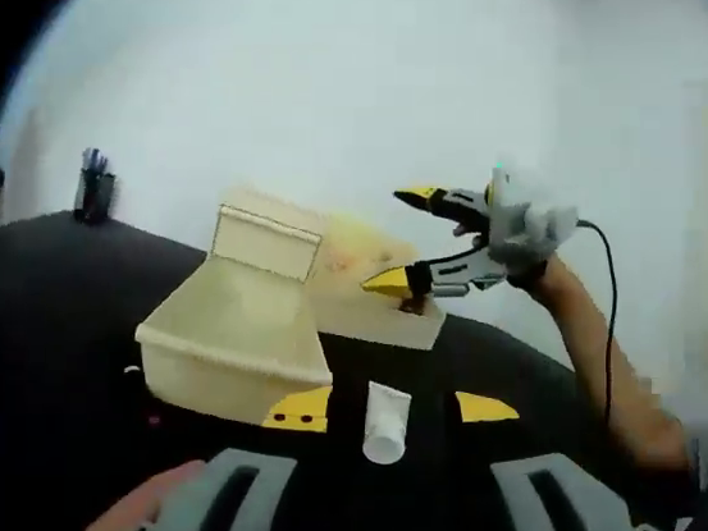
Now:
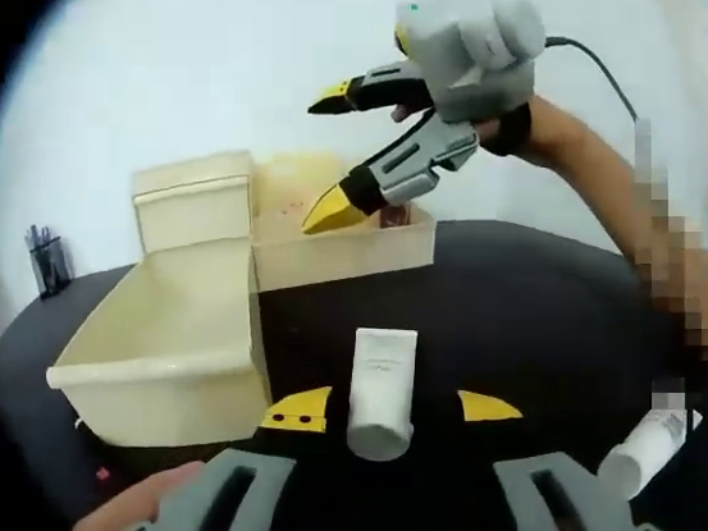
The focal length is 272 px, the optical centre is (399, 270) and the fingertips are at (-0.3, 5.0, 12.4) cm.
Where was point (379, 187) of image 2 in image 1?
[432, 282]
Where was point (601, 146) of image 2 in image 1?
[588, 304]
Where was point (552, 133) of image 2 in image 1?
[556, 282]
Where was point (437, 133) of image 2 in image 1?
[482, 262]
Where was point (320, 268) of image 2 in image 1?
[347, 325]
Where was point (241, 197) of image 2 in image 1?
[310, 251]
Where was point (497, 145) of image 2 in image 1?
[516, 280]
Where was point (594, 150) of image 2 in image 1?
[582, 304]
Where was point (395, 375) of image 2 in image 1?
[402, 413]
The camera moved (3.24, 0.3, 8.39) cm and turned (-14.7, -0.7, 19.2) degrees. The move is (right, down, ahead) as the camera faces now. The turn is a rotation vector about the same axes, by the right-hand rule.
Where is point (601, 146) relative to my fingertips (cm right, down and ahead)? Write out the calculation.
In image 1: (588, 304)
Lens distortion: too large to triangulate
Depth ≈ 14.8 cm
Right of the camera ≈ 15.3 cm
Down from the camera ≈ -9.4 cm
Offset = (right, down, depth) − fingertips = (15.3, -9.4, 14.8) − (-0.3, 5.0, 12.4) = (15.6, -14.4, 2.4) cm
Between the fingers? no
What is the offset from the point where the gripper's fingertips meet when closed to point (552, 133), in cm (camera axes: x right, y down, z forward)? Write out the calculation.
In image 1: (556, 282)
Lens distortion: too large to triangulate
Depth ≈ 14.7 cm
Right of the camera ≈ 10.4 cm
Down from the camera ≈ -9.3 cm
Offset = (right, down, depth) − fingertips = (10.4, -9.3, 14.7) − (-0.3, 5.0, 12.4) = (10.7, -14.3, 2.3) cm
Between the fingers? no
